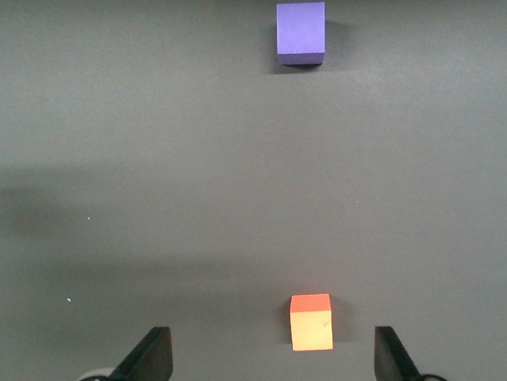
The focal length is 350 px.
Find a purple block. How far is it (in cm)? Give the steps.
Pixel: (300, 32)
Endpoints: (276, 33), (325, 33)
Size in pixels = 325 - 276 = 49 px
Physical size ≈ 6.3 cm
Distance from the camera = focal length * physical size / size in pixels = 350 * 6.3 / 49 = 45.0 cm
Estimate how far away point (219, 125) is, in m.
0.519
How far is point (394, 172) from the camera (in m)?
0.520
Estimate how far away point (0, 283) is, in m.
0.584
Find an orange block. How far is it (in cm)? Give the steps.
Pixel: (312, 324)
Endpoints: (309, 294), (312, 350)
Size in pixels = sqrt((312 - 309)^2 + (350 - 294)^2) = 56 px
Physical size ≈ 8.5 cm
Distance from the camera = focal length * physical size / size in pixels = 350 * 8.5 / 56 = 53.1 cm
